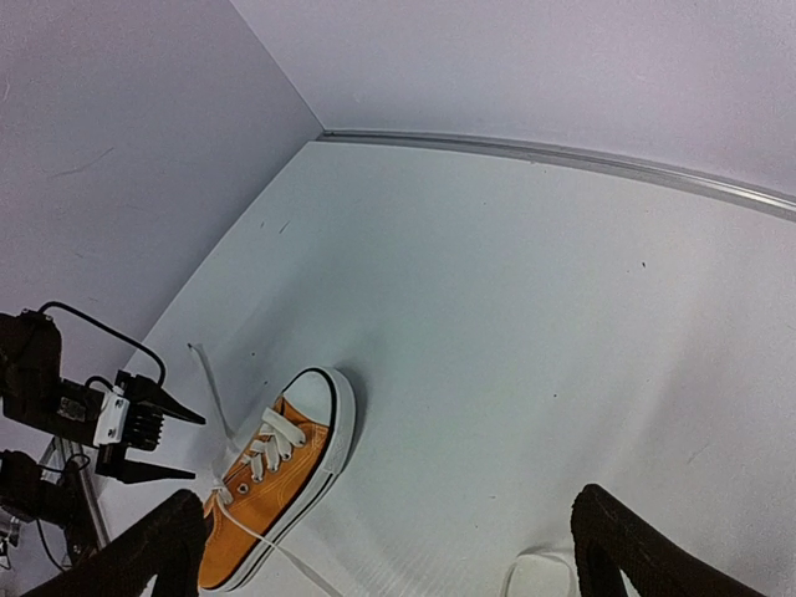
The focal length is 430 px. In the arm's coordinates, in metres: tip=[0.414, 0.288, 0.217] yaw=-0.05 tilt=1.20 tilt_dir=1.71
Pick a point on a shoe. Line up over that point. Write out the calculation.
Shoe: at (294, 457)
Where the gripper would land: (533, 557)
Gap right in the image ~ -0.179 m
Gap up in the image ~ 0.094 m
Image right, in the arm's axes = (cos(yaw), sin(yaw)) = (cos(-0.05), sin(-0.05)) = (0.999, -0.050)
Image up, in the arm's axes = (-sin(yaw), cos(yaw)) = (0.050, 0.999)
Move = gap right * image right + gap up * image up = -0.179 * (0.999, -0.050) + 0.094 * (0.050, 0.999) = (-0.174, 0.103) m
Goal = tip + move = (0.414, 0.288) + (-0.174, 0.103) = (0.240, 0.391) m
Distance to move = sqrt((-0.174)**2 + 0.103**2) = 0.202 m
Lined up before moving (within 0.02 m)? 0.202 >= 0.02, so no
